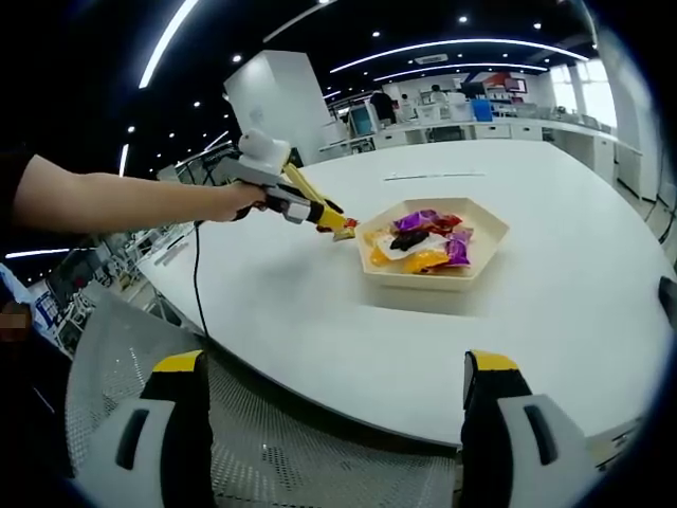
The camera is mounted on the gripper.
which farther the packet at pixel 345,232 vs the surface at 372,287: packet at pixel 345,232
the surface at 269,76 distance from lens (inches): 87
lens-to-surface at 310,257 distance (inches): 15
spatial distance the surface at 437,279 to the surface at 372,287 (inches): 3
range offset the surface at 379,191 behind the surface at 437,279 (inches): 13
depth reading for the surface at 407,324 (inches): 8
